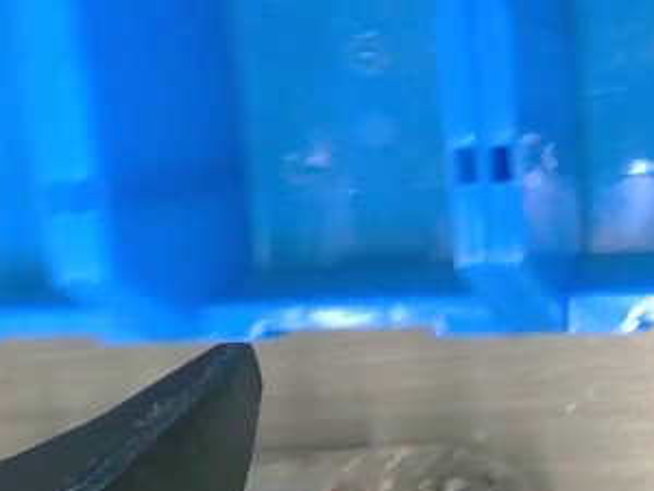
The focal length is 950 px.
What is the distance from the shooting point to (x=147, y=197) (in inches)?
14.60

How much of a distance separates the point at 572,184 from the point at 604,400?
9.7 cm

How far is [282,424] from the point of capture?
1.499ft

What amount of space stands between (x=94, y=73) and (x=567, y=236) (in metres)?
0.180

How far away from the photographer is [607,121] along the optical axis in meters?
0.372

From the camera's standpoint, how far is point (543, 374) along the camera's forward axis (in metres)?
0.401

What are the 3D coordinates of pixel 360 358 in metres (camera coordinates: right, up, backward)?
(0.017, -0.052, -0.435)

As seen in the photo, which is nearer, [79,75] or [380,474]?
[79,75]

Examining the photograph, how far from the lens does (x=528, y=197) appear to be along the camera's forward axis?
0.293 m

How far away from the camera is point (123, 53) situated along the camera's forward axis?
1.186 ft

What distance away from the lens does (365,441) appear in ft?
1.446

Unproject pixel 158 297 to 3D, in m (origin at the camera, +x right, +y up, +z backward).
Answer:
(-0.062, -0.020, -0.373)

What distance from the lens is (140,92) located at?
371 millimetres

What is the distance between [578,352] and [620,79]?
11.6 cm

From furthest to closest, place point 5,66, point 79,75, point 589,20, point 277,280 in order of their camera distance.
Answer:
point 5,66 → point 277,280 → point 589,20 → point 79,75

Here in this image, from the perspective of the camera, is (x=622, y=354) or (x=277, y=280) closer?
(x=622, y=354)

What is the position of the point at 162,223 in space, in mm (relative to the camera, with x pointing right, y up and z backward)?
(-61, 8, -378)

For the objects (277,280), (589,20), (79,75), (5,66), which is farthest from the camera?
(5,66)

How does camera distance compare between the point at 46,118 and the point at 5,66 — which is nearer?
the point at 46,118

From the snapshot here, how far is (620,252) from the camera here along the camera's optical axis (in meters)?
0.377

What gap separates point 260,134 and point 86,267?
0.118 m

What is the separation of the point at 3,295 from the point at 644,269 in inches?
12.15

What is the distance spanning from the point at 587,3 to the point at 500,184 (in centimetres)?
12.7
